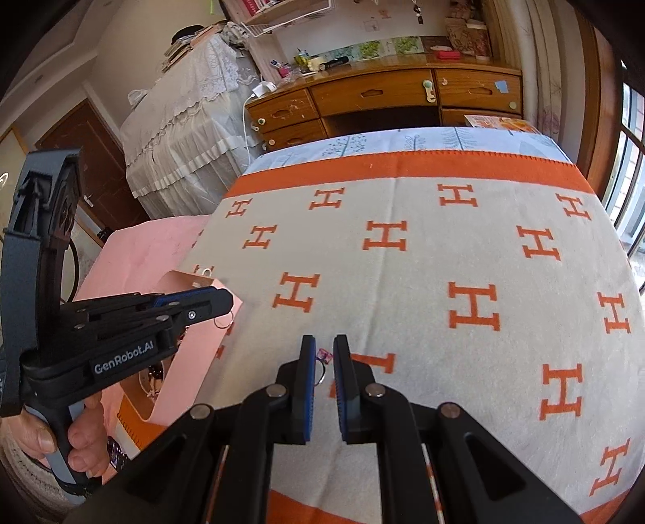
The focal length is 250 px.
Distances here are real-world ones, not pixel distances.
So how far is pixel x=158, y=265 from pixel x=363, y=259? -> about 28.9 inches
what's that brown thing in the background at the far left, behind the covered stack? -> a wooden door
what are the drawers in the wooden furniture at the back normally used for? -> They're used for storing small belongings out of sight.
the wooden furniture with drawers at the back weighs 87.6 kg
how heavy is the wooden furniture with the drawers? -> 87.6 kg
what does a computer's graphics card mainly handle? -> rendering images and video
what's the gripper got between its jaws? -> It's holding a small ring with a pink stone.
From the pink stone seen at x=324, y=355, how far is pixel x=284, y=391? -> about 5.1 inches
